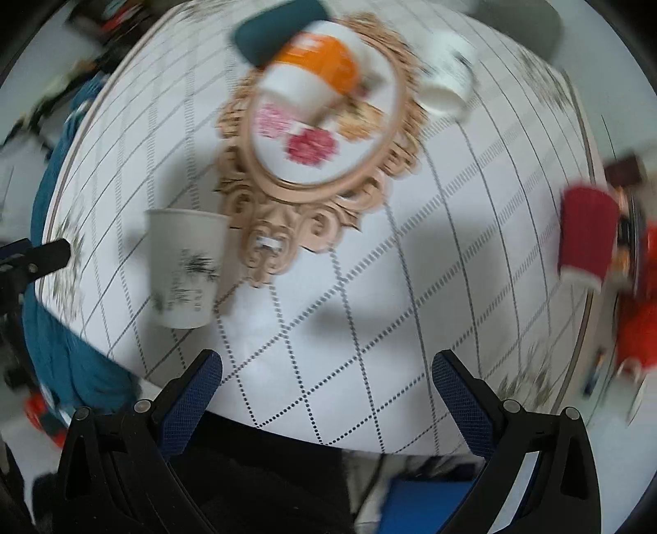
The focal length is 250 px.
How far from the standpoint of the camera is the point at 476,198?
7.57 inches

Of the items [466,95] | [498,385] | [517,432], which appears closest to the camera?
[517,432]

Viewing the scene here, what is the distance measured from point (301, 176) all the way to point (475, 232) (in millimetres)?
159

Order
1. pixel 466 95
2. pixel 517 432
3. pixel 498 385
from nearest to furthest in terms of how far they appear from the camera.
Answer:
pixel 517 432
pixel 466 95
pixel 498 385

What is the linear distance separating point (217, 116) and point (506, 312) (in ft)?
1.117

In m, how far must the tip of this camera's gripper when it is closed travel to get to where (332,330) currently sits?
0.068

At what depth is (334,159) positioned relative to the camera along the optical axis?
195 millimetres

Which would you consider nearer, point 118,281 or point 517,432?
point 517,432

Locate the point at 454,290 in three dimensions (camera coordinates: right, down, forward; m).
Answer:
(0.110, 0.009, 0.194)

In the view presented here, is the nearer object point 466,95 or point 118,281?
point 466,95

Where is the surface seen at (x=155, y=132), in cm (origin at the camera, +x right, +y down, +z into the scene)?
(-19.1, -16.6, 19.9)

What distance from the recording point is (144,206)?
0.658 feet

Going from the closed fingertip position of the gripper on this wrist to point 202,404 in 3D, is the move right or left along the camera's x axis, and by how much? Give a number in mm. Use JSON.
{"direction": "left", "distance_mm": 50}

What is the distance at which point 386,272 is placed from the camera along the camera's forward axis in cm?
19.6

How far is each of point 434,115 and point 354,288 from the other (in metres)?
0.187

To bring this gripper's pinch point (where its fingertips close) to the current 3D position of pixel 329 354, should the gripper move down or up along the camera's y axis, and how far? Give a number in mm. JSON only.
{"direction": "down", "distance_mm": 24}

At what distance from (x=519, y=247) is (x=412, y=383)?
6.54 inches

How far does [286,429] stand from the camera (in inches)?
7.85

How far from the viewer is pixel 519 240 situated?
19.1 cm

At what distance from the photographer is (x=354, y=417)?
0.649 feet

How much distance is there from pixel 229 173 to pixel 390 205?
142 millimetres

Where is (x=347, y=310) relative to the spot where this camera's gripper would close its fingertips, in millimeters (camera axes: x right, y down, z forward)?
(16, -12, 68)

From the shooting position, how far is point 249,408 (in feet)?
0.660

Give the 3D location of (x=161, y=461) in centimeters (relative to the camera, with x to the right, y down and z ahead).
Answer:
(-4.2, 4.6, 4.1)

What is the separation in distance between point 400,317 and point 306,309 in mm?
75

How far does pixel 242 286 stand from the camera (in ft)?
0.652
